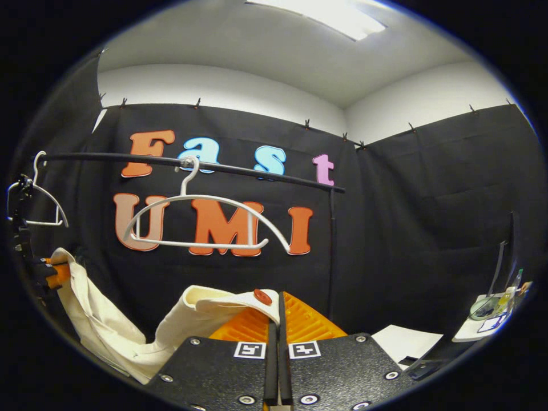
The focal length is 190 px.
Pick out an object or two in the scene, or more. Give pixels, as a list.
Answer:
- orange button (262, 297)

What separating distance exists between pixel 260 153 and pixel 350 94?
2.23 metres

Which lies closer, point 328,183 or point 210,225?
point 210,225

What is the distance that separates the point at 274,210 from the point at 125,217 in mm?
858

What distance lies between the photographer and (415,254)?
0.92 m

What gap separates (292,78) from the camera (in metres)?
2.02

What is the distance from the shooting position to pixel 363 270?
1.28 m

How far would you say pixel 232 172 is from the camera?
0.41m

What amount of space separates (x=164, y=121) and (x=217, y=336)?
126.6cm

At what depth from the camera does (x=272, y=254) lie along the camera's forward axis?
1.00 m

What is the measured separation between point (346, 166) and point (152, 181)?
1.42 meters

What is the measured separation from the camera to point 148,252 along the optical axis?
738mm

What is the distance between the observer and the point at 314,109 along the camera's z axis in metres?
2.22

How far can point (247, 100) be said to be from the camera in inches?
72.00

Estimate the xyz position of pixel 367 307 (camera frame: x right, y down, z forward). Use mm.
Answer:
(748, 924, 1103)

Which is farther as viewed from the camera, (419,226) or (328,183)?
(328,183)

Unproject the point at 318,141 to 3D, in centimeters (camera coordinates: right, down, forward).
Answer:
(34.9, -57.9, 133.7)

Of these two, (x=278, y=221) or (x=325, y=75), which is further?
(x=325, y=75)
